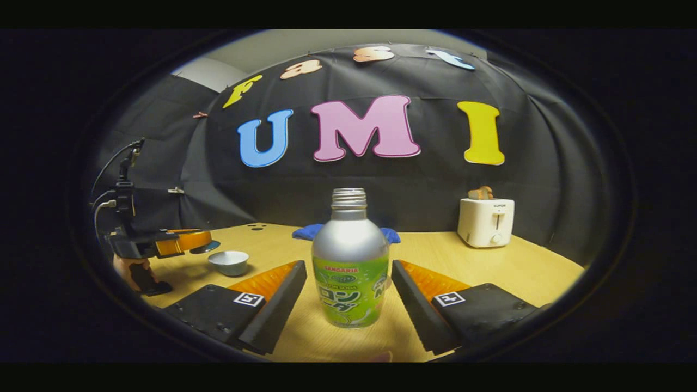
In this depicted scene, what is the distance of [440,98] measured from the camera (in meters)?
0.498

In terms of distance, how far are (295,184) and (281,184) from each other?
78 millimetres

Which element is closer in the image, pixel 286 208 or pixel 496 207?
pixel 496 207

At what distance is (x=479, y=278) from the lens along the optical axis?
23.4 cm

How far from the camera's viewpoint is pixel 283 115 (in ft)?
2.181

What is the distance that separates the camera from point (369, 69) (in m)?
0.551

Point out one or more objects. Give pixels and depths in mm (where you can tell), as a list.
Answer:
- green label [352, 294]: 143 mm
- open white teacup [228, 262]

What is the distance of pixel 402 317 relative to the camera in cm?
17.6

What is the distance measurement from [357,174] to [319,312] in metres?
0.535

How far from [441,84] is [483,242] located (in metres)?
0.686

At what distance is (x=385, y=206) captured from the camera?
0.635 m

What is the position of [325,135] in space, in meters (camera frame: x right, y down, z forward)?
(-0.096, -0.288, 0.639)

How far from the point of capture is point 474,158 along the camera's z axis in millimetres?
506

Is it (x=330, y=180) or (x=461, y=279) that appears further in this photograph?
(x=330, y=180)

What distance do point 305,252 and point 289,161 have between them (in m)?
0.444

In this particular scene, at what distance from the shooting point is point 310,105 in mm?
635

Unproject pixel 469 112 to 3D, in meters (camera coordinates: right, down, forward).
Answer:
(0.463, -0.384, 0.471)

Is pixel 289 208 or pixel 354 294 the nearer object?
pixel 354 294
